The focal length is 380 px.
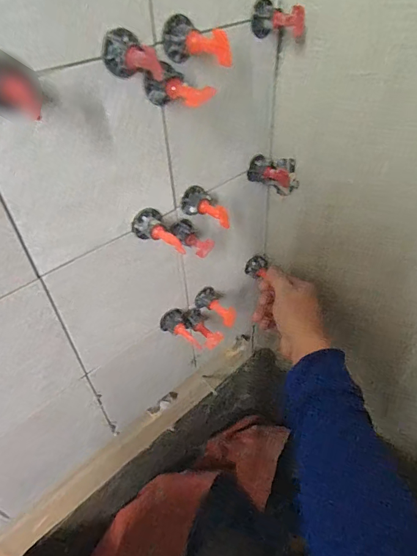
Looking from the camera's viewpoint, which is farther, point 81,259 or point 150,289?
point 150,289

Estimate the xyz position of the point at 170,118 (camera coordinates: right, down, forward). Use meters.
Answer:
(-0.034, -0.144, 0.342)

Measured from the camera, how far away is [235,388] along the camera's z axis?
0.786m

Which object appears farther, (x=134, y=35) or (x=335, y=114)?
(x=335, y=114)

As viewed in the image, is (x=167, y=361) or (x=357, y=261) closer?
(x=357, y=261)

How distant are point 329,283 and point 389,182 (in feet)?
0.507

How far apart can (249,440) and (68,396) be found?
458 millimetres

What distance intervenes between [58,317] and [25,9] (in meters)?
0.246

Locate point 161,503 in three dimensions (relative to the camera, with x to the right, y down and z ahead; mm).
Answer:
(-89, 425, 710)

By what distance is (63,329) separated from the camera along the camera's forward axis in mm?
376

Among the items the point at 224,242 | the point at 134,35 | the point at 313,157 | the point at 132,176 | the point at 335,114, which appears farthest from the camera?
the point at 224,242

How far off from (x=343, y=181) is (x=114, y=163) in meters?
0.251

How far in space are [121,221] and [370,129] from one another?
25.9cm

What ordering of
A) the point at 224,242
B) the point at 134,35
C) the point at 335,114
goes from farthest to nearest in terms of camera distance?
the point at 224,242, the point at 335,114, the point at 134,35

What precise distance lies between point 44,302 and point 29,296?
0.017 meters

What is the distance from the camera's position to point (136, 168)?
1.128 feet

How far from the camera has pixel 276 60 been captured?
0.399 m

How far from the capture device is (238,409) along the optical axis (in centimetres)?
82.3

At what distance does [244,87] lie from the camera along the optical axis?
38.7 centimetres

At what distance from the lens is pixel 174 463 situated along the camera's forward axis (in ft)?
2.528

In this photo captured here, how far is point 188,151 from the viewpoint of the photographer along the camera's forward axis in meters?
0.374

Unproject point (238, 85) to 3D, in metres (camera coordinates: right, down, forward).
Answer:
(0.030, -0.193, 0.378)

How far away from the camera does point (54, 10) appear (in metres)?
0.241
